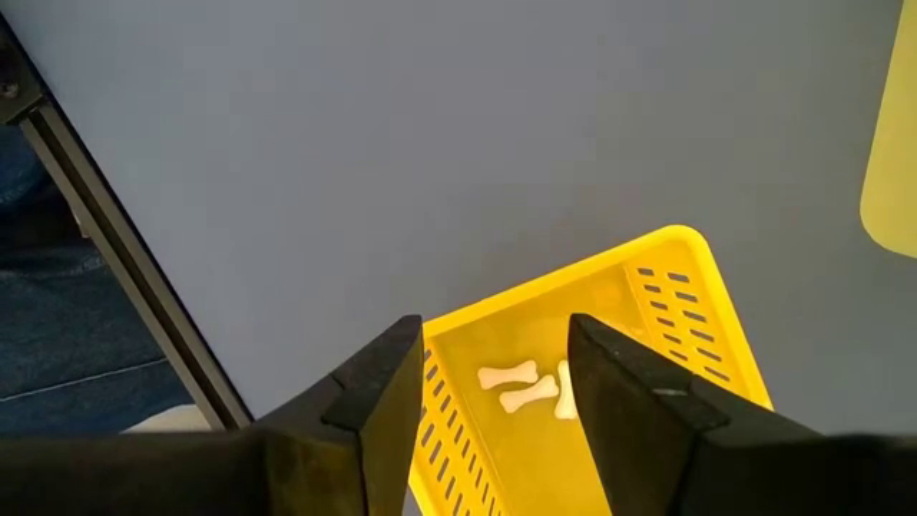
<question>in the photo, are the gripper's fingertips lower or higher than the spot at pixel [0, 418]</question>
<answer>Higher</answer>
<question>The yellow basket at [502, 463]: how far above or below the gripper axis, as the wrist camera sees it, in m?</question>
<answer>Down 0.106 m</answer>
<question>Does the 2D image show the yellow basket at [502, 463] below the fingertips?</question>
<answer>Yes</answer>
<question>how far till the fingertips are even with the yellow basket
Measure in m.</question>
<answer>Approx. 0.069 m</answer>
